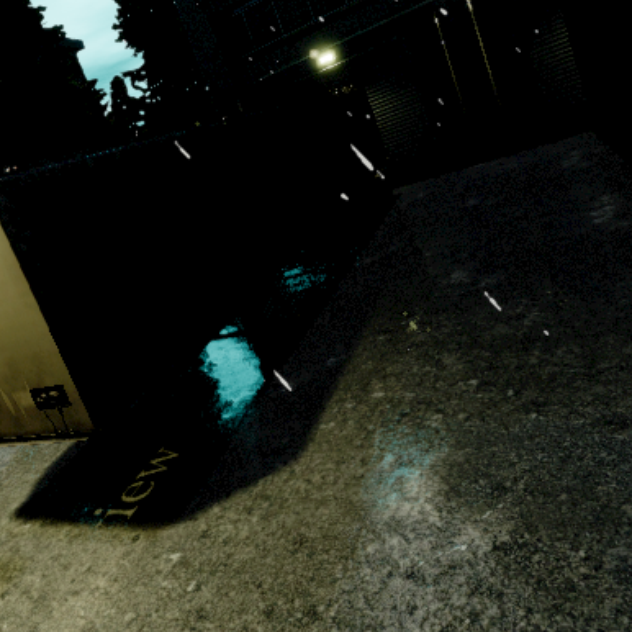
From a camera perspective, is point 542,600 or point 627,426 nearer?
point 542,600

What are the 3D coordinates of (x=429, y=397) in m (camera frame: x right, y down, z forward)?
(1.11, 0.78, 5.81)

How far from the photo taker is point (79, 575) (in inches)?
193

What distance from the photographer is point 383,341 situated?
24.1ft

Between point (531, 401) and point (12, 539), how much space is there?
5541 millimetres

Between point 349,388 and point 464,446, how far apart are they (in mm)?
1764

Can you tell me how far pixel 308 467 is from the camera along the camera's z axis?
534 cm

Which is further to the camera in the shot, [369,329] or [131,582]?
[369,329]

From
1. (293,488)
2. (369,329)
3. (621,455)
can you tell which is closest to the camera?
(621,455)

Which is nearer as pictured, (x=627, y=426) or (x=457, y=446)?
(x=627, y=426)

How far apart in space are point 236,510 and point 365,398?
6.18 feet

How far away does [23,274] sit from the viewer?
4.18m

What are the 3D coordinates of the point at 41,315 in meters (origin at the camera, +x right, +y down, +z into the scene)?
(-2.40, -0.01, 4.32)

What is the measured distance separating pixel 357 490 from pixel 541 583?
1.56 metres

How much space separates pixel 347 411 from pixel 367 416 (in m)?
0.28

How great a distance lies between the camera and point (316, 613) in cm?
388

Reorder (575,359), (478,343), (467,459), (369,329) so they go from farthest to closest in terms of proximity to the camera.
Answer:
1. (369,329)
2. (478,343)
3. (575,359)
4. (467,459)

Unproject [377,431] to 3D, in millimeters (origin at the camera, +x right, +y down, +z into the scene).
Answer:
(552, 1086, 5536)

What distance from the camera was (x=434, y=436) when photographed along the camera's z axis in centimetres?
520

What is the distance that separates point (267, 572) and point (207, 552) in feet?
2.19

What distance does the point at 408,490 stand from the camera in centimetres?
467

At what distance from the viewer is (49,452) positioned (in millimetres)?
7472

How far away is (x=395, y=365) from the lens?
663 cm
